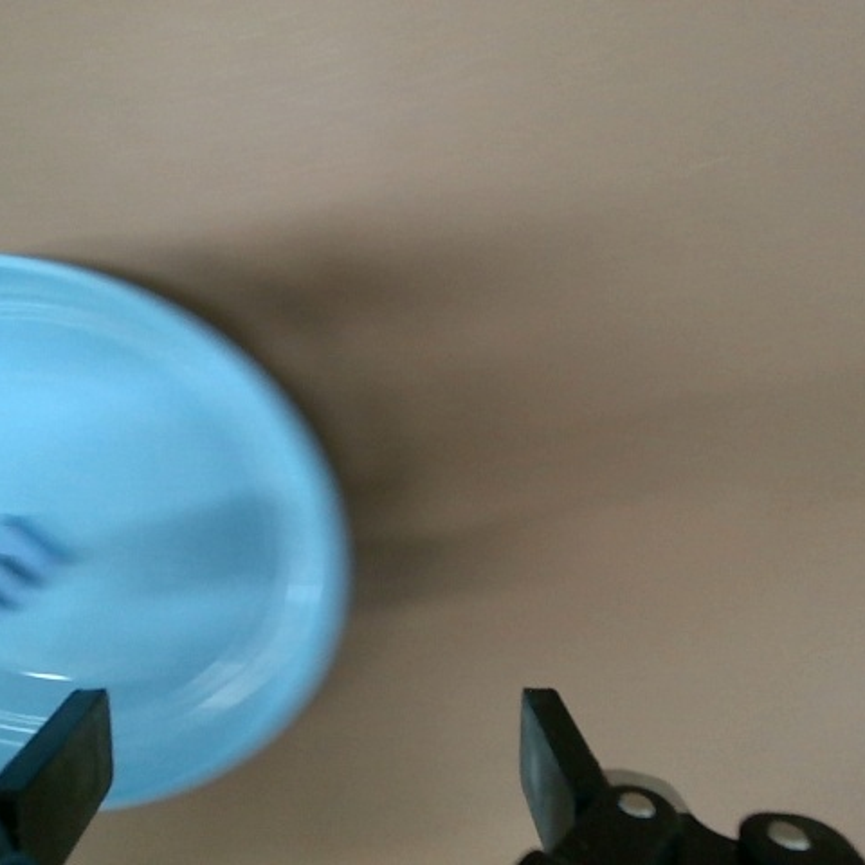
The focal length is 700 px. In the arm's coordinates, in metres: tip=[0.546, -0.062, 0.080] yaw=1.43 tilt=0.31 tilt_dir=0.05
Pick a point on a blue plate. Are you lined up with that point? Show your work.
Blue plate: at (51, 491)
Spot straight below the gripper: (317, 555)
Error right in the image ~ -0.085 m
Error up in the image ~ 0.020 m
Image right, in the arm's axes = (cos(yaw), sin(yaw)) = (cos(1.43), sin(1.43)) = (0.140, 0.990)
Image up, in the arm's axes = (-sin(yaw), cos(yaw)) = (-0.990, 0.140)
Move = error right * image right + error up * image up = -0.085 * (0.140, 0.990) + 0.020 * (-0.990, 0.140) = (-0.032, -0.081) m
Goal = tip + move = (0.546, -0.062) + (-0.032, -0.081) = (0.514, -0.143) m
Distance to move = sqrt((-0.032)**2 + (-0.081)**2) = 0.087 m
Lined up (within 0.02 m)? 0.087 >= 0.02, so no
